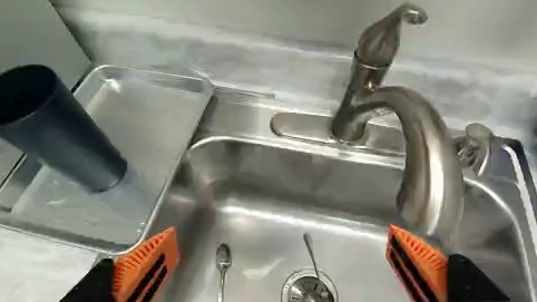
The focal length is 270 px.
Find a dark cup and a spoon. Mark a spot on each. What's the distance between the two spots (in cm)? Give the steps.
Dark cup: at (52, 128), depth ≈ 28.5 cm
Spoon: at (221, 283), depth ≈ 53.4 cm
Gap in the image plane ≈ 30.0 cm
Depth gap = 53.4 − 28.5 = 24.9 cm
Total distance = √(gap in the image plane² + depth gap²) = √(30.0² + 24.9²) = 39.0 cm
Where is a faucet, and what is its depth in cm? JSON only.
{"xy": [431, 155], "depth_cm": 20.7}
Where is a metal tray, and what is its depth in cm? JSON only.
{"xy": [153, 94], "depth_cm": 49.9}
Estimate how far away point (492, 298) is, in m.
0.109
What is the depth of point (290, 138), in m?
0.457
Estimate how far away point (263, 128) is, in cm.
46.9
